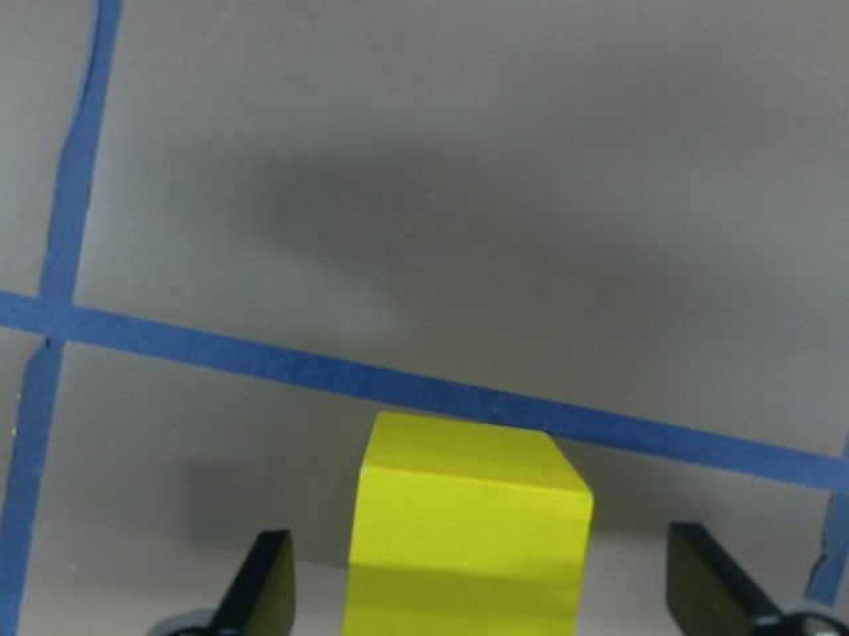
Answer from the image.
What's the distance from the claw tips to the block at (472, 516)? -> 0.041 meters.
